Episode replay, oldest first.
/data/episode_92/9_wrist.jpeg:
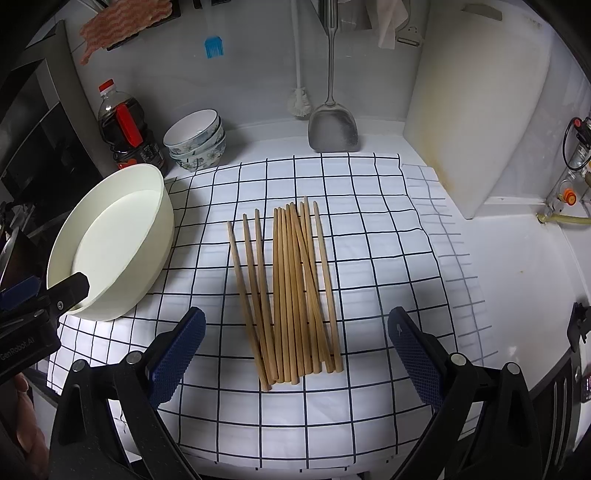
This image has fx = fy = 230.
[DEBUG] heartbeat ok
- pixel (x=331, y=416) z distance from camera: 18.7 cm
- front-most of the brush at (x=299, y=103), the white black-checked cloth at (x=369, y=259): the white black-checked cloth
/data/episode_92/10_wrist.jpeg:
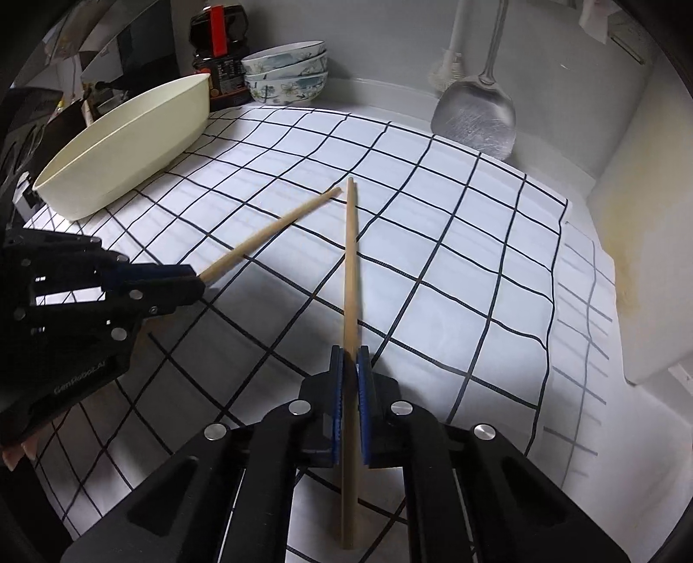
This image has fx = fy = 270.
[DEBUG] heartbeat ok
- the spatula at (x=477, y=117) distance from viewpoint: 20.4 cm
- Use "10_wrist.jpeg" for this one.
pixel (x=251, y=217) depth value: 18.0 cm
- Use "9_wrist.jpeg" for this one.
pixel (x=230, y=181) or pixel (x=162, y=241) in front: pixel (x=162, y=241)
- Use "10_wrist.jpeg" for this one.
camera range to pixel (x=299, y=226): 17.5 cm
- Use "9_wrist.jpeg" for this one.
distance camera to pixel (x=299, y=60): 31.0 cm
